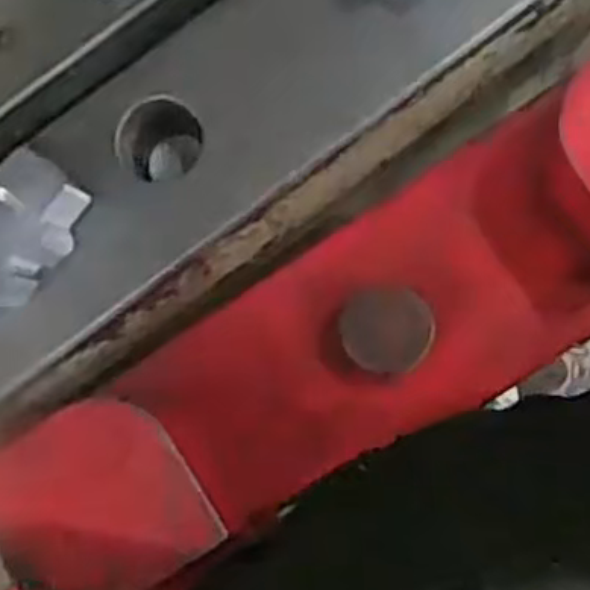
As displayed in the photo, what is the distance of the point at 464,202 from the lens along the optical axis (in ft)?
2.123

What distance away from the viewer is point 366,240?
0.659m

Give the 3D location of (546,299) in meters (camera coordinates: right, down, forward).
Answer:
(0.174, 0.003, 0.652)

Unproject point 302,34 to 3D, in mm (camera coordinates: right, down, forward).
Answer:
(5, -160, 600)

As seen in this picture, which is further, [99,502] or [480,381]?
[480,381]

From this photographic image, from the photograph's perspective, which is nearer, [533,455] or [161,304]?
[533,455]

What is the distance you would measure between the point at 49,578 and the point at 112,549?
3.8 centimetres

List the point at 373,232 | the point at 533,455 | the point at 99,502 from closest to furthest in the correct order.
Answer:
the point at 533,455 → the point at 99,502 → the point at 373,232

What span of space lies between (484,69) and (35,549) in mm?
403

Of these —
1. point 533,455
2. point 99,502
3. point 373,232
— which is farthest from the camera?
point 373,232

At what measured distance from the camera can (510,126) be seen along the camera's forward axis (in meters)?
0.626

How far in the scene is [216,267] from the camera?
2.065 ft

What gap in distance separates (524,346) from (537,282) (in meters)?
0.047

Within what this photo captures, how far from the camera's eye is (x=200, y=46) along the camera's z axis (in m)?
0.607

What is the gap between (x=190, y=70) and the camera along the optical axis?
24.07 inches

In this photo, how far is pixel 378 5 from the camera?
0.583 metres

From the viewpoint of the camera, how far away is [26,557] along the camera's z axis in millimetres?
564

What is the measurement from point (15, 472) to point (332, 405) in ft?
0.680

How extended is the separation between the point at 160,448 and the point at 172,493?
28 millimetres

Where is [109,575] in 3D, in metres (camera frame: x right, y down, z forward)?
(-0.106, 0.162, 0.562)

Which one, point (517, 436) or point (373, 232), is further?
point (373, 232)

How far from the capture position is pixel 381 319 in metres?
0.608

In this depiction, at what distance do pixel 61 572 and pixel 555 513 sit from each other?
33.7 cm
